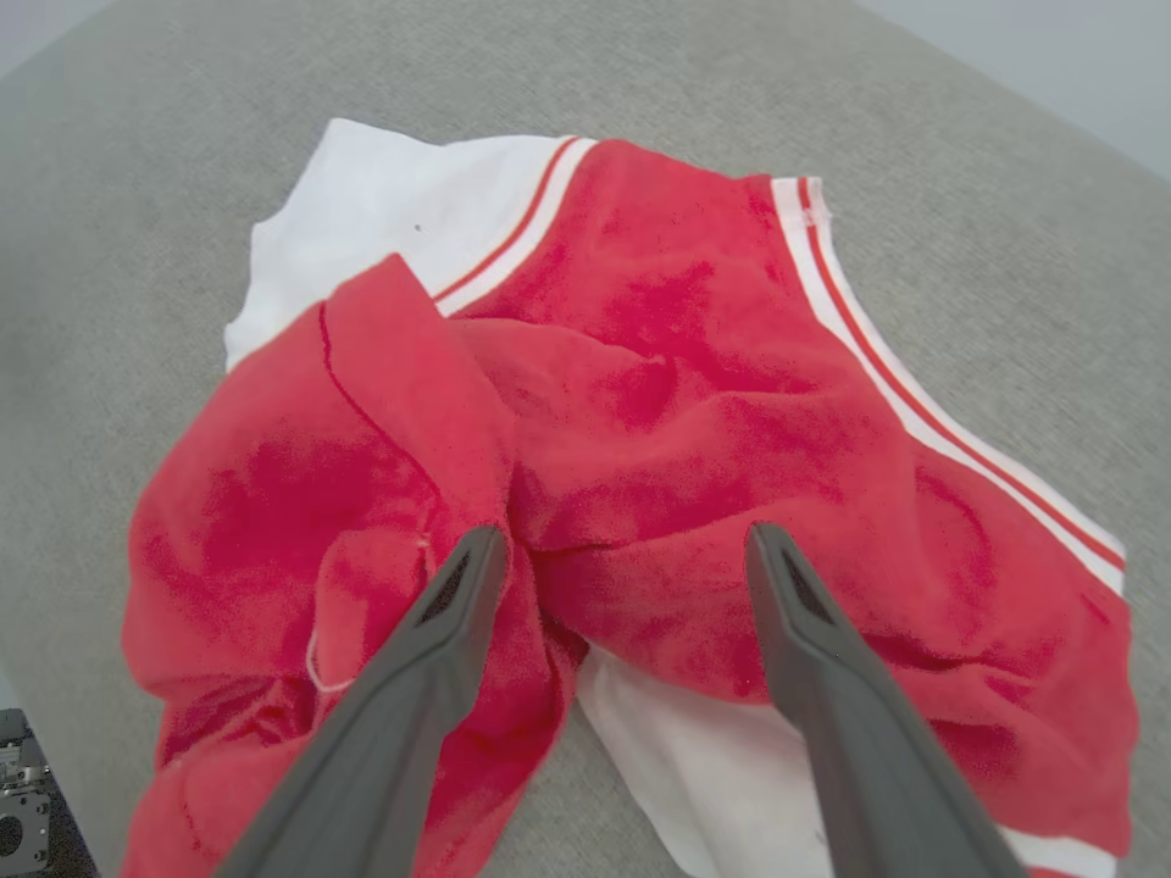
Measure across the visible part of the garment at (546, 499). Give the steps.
Actual size ≈ 24.9 cm
Edge pixels: (140, 499), (1064, 499)
Size in pixels = 1064 − 140 = 924 px
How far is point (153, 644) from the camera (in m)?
0.130
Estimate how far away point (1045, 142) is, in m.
0.254
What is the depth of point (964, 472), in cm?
17.6
